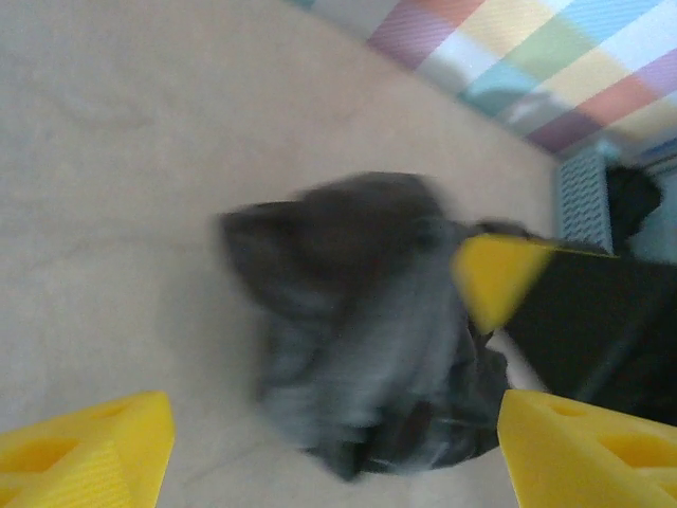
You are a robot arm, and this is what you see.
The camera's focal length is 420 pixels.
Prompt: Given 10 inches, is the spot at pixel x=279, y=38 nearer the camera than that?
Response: nope

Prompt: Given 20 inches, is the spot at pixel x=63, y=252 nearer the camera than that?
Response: yep

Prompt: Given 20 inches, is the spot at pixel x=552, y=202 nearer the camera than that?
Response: nope

